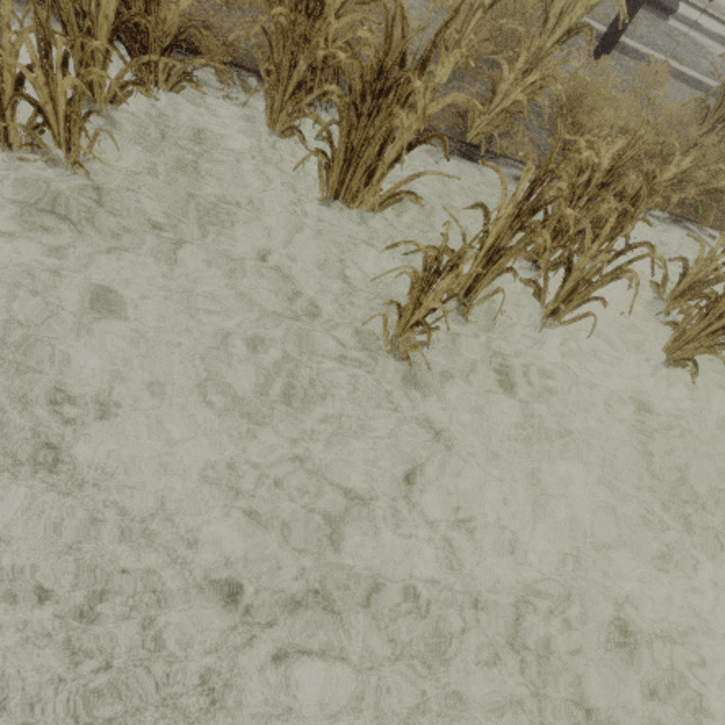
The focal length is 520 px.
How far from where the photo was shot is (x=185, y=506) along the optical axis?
294cm

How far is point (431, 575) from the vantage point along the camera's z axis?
10.3 feet

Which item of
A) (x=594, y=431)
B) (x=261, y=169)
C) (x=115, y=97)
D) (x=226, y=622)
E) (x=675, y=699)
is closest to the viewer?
(x=226, y=622)

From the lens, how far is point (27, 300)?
3.37 metres

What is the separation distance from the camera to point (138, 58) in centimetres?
388

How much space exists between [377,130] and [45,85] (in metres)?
1.99

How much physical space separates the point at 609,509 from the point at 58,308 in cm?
413

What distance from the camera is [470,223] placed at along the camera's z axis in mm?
5489

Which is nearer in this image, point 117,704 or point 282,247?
point 117,704

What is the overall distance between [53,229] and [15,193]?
1.17ft

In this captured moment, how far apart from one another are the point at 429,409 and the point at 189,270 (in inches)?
78.5

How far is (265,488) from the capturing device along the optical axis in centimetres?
315

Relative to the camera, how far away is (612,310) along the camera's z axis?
5545 millimetres

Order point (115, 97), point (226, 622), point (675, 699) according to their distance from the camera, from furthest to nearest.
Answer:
point (115, 97)
point (675, 699)
point (226, 622)

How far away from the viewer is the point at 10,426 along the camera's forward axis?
290cm

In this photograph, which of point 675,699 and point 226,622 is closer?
point 226,622

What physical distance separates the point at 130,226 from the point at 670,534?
4766 millimetres

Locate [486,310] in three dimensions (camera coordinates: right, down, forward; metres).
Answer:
(1.16, -0.46, 4.82)

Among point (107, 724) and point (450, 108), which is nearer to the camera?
point (107, 724)

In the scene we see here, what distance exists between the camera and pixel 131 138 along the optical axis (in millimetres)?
4482

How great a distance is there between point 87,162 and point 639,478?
4984 mm

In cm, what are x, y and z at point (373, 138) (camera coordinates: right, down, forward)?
(10, -154, 391)

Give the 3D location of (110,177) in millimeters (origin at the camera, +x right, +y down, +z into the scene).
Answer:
(-1818, -1312, 4179)
